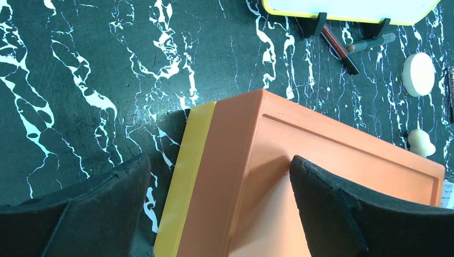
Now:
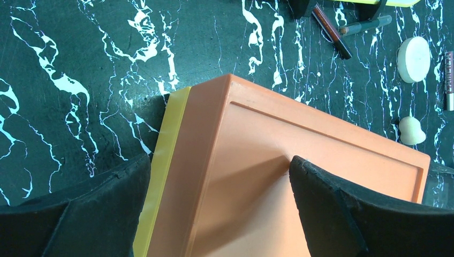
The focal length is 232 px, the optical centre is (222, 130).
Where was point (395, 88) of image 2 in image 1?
[402, 101]
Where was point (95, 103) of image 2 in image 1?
[122, 118]
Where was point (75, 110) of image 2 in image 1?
[104, 124]
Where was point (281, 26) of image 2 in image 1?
[292, 45]
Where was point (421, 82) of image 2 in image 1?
[427, 96]
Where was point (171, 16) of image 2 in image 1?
[192, 36]
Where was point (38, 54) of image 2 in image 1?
[73, 73]
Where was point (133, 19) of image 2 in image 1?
[157, 40]
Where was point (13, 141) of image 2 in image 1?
[47, 153]
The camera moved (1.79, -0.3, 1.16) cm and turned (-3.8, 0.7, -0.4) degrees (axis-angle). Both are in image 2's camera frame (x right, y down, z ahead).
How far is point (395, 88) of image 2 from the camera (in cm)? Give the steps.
Match in image 1: (402, 101)
Lens distortion: small
Without the rotation = (402, 101) rotated by (3.8, -0.7, 0.4) degrees = (400, 87)
Parallax in x = 400 − 395 = 5 px, too small to triangulate
Estimated depth ≈ 44.2 cm
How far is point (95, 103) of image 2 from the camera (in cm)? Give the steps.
Match in image 1: (122, 118)
Lens distortion: small
Without the rotation = (122, 118) rotated by (3.8, -0.7, 0.4) degrees = (118, 102)
Parallax in x = 118 − 95 = 23 px
Pixels from centre = 118 − 222 = -104 px
Depth = (focal length × move right − pixels from centre × move ahead) / parallax = (232 × 1.79 − (-104) × 1.16) / 23 = (415.28 − (-120.64)) / 23 = 535.92 / 23 = 23.3 cm
